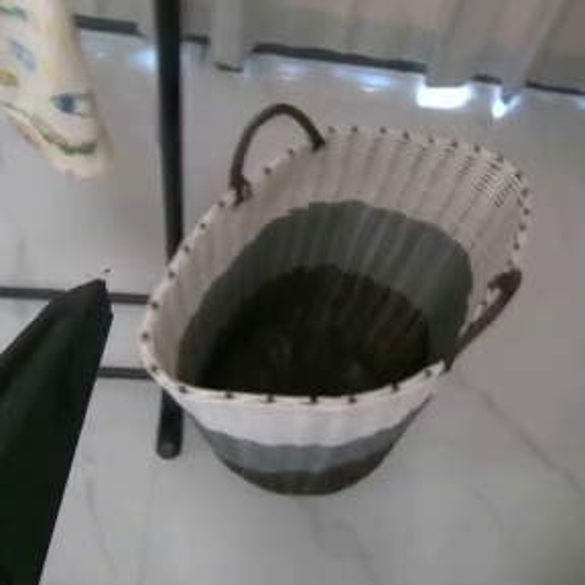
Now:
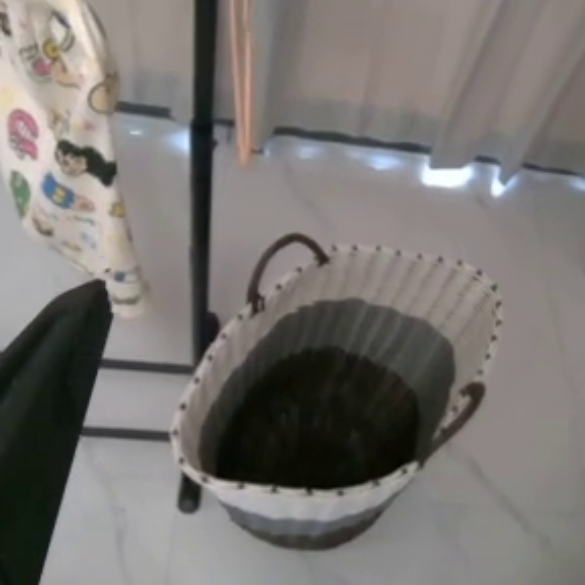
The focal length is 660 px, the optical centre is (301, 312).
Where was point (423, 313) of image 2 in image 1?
[433, 216]
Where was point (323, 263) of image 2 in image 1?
[318, 146]
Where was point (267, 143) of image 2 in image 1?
[246, 61]
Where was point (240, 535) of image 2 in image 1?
[229, 479]
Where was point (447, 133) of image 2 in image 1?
[444, 46]
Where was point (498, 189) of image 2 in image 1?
[500, 110]
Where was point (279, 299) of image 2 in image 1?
[267, 189]
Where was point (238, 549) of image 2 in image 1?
[227, 497]
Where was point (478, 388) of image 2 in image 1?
[510, 278]
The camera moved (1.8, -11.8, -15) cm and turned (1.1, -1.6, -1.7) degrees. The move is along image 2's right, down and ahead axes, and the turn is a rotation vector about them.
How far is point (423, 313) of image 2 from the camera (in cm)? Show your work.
Same point in image 1: (433, 216)
Lens distortion: small
With the camera's turn undone = (433, 216) rotated by (-1.1, 1.6, 1.7) degrees = (455, 233)
Disparity in y = 233 - 313 = -80 px
Pixels from centre = 233 - 312 = -79 px
Depth = (focal length · move down - pixels from centre · move ahead) / disparity = (660 · (-11.8) - (-79) · (-15)) / (-80) = (-7788 - 1185) / (-80) = -8973 / (-80) = 112.2 cm
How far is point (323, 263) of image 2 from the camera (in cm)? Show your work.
Same point in image 1: (318, 146)
Lens distortion: small
With the camera's turn undone = (318, 146) rotated by (-1.1, 1.6, 1.7) degrees = (341, 160)
Disparity in y = 160 - 263 = -103 px
Pixels from centre = 160 - 312 = -152 px
Depth = (focal length · move down - pixels from centre · move ahead) / disparity = (660 · (-11.8) - (-152) · (-15)) / (-103) = (-7788 - 2280) / (-103) = -10068 / (-103) = 97.7 cm
